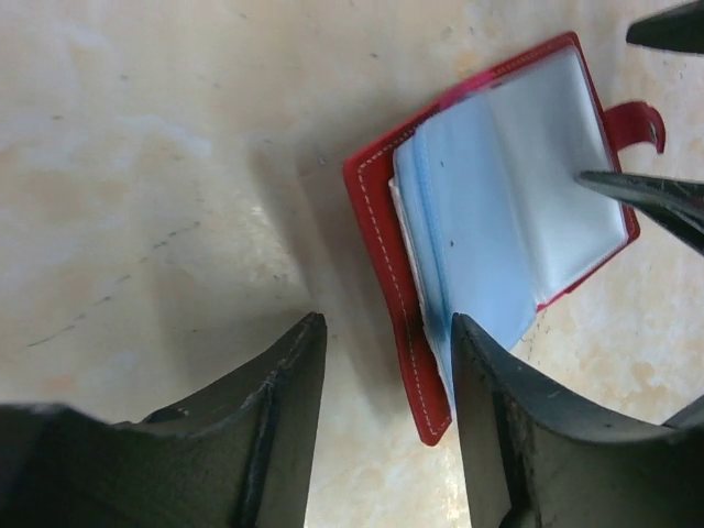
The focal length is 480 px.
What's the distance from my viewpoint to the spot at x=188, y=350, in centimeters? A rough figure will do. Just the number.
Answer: 14
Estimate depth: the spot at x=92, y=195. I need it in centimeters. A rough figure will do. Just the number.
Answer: 12
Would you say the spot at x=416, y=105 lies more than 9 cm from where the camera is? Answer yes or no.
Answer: Yes.
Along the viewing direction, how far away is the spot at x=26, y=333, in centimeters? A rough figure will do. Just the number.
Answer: 12
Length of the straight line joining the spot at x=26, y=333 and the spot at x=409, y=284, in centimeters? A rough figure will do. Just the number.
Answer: 10
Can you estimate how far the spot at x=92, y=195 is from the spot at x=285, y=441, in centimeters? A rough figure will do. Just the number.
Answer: 8
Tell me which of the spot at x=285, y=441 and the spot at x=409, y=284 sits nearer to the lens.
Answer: spot at x=285, y=441
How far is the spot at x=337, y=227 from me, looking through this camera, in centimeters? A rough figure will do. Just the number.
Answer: 16
